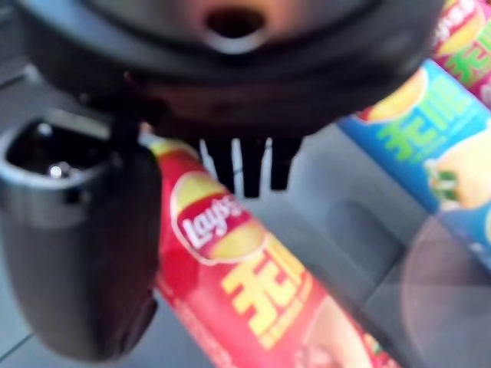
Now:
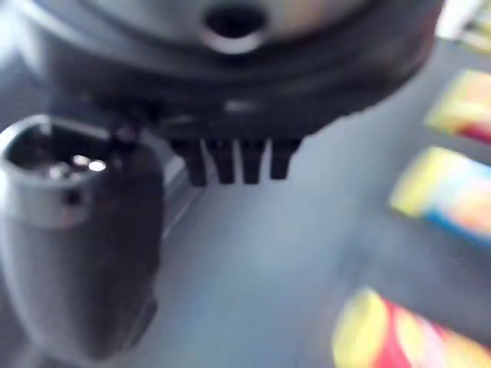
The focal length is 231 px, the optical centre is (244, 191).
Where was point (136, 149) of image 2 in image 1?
on the gripper
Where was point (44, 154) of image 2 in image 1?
on the gripper
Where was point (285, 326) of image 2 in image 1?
hidden
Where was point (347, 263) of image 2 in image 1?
hidden
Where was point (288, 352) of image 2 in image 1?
hidden
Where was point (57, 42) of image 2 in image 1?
on the gripper
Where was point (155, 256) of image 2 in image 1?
on the gripper
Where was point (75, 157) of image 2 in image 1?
moved
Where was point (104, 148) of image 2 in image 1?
on the gripper
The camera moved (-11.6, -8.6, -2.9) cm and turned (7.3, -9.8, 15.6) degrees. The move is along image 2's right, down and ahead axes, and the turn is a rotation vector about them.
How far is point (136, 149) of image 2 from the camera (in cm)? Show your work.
In image 1: it moves with the camera, so can't triangulate
Depth ≈ 6.9 cm
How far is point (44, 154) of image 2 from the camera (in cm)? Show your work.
In image 1: it moves with the camera, so can't triangulate
Depth ≈ 6.0 cm
